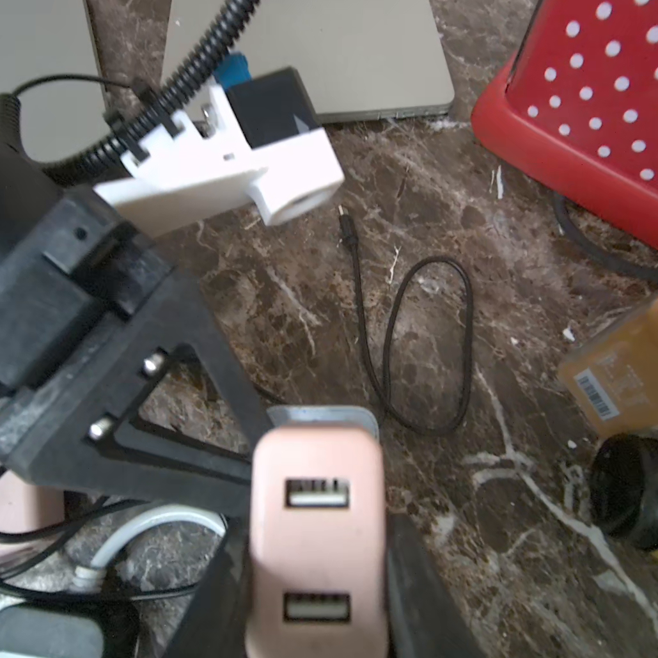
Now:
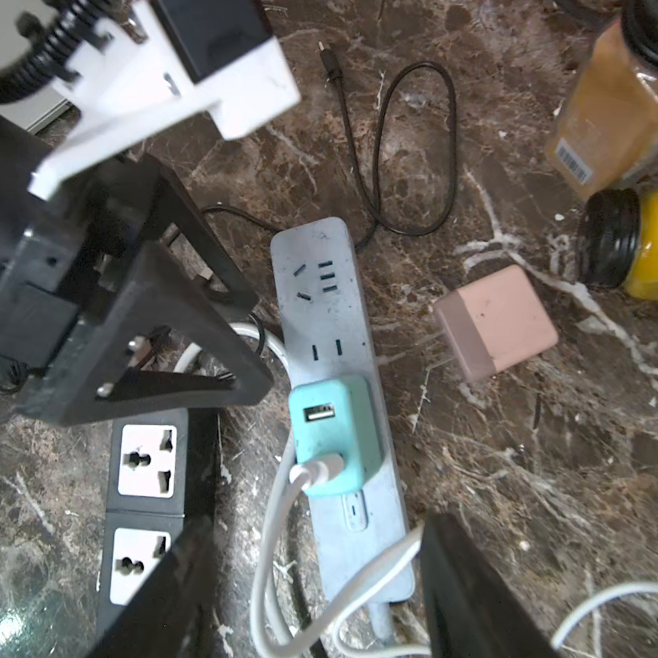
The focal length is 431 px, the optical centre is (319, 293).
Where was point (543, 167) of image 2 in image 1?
[554, 385]
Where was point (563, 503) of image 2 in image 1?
out of view
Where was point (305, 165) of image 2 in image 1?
[305, 323]
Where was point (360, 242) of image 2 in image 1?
hidden
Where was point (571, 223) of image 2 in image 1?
[584, 454]
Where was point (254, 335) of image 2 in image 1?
[218, 530]
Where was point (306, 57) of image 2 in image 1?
[321, 213]
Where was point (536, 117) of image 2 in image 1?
[546, 333]
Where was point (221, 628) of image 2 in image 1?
out of view
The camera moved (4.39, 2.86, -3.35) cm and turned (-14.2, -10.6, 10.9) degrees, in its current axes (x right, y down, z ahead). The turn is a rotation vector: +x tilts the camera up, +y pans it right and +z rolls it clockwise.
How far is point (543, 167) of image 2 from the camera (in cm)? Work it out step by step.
Match in image 1: (554, 385)
Lens distortion: small, but non-square pixels can throw off triangulation
Estimated depth ≈ 23.8 cm
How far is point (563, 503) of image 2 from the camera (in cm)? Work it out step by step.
Match in image 1: out of view, so can't triangulate
Estimated depth ≈ 20.7 cm
